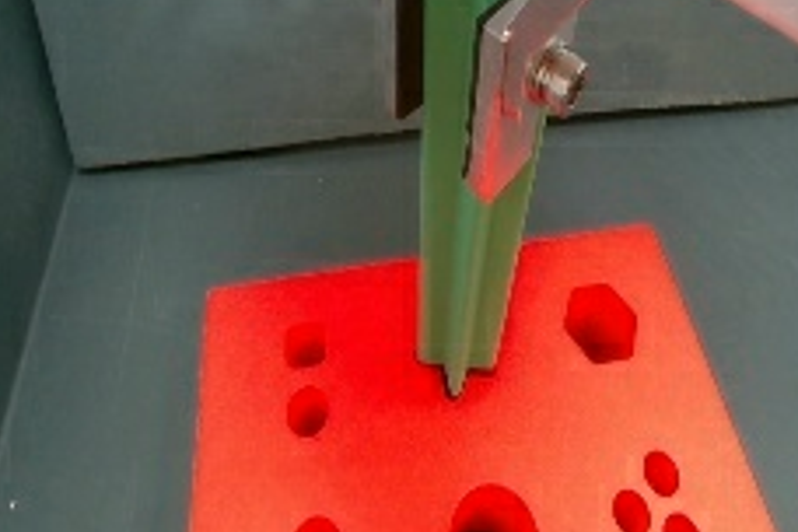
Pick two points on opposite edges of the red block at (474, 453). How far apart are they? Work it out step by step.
Physical span ≈ 23.1 cm
Edge pixels: (197, 453), (740, 453)
Span in pixels = 740 - 197 = 543 px
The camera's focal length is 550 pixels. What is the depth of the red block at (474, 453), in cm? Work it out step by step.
Depth = focal length * physical span / span in pixels = 550 * 23.1 / 543 = 23.4 cm
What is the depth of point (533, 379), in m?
0.249
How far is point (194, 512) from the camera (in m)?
0.217
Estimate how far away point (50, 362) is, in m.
0.301
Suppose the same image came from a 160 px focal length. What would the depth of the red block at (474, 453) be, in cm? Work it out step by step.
Depth = focal length * physical span / span in pixels = 160 * 23.1 / 543 = 6.8 cm
